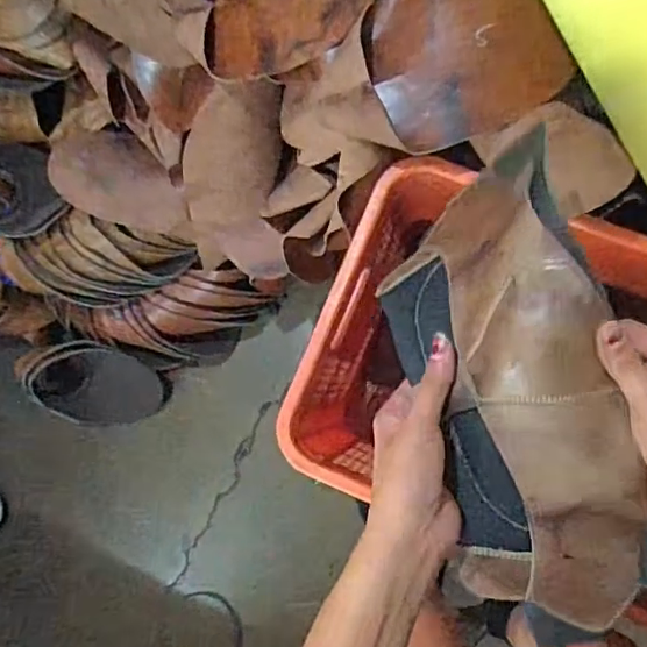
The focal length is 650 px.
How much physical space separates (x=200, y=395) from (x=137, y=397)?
0.418 ft

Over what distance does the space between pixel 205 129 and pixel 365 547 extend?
0.621 m

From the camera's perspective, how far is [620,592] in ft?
1.314

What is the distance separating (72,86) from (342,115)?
0.575 meters

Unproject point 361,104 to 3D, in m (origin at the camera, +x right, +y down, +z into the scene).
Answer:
(0.038, -0.215, 0.650)

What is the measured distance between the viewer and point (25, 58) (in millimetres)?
967

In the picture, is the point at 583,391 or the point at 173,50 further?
the point at 173,50

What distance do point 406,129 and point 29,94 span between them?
699mm

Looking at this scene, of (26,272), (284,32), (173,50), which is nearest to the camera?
(284,32)

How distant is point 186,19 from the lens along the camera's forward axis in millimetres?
757

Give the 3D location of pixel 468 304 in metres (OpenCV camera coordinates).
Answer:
(0.094, -0.012, 0.416)

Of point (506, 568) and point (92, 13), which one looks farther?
point (92, 13)

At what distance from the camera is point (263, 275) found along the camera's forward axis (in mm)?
937

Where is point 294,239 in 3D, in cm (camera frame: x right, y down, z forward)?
(-3.4, -10.4, 81.9)

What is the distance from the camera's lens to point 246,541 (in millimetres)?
1291

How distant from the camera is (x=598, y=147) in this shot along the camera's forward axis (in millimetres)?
570

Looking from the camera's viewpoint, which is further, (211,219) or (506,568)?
(211,219)

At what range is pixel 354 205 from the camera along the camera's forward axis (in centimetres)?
69.5

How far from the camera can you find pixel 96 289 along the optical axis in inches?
44.62

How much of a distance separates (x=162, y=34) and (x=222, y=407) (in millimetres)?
699

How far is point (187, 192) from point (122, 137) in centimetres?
22.5

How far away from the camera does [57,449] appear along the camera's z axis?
1.354 metres

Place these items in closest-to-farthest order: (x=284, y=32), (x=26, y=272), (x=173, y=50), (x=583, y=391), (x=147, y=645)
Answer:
(x=583, y=391) → (x=284, y=32) → (x=173, y=50) → (x=26, y=272) → (x=147, y=645)
